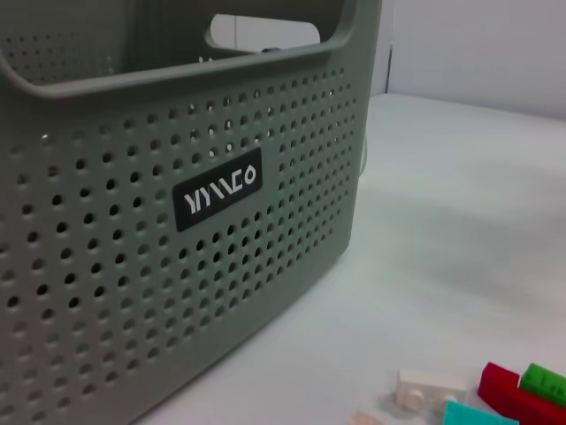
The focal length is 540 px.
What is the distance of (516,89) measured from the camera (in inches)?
32.87

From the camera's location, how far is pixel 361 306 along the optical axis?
347mm

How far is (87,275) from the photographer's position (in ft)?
0.656

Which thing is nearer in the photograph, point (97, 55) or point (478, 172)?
point (97, 55)

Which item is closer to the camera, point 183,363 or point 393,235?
point 183,363

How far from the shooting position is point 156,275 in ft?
0.744

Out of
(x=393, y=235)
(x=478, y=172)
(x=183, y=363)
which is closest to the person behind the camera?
(x=183, y=363)

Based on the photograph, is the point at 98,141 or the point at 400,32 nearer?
the point at 98,141

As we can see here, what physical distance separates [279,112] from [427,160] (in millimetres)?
388

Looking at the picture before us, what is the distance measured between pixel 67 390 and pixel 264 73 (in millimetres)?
156

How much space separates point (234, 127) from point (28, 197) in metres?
0.096

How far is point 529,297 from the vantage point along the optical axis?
362 millimetres

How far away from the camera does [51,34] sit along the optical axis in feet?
1.365

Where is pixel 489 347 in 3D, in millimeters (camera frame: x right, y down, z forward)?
(122, 76, 314)

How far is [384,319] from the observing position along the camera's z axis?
336mm

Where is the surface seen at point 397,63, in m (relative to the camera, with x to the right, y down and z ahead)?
(0.204, -0.260, 0.922)

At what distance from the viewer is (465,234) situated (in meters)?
0.445

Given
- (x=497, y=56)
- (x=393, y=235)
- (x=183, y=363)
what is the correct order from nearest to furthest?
(x=183, y=363) → (x=393, y=235) → (x=497, y=56)

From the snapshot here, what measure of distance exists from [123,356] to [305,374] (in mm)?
105

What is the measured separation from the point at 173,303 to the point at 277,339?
9.4 cm

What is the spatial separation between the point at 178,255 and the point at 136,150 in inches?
2.09

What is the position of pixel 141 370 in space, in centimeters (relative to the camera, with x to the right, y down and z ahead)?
(-5.9, 6.7, 23.6)

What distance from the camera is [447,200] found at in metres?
0.510
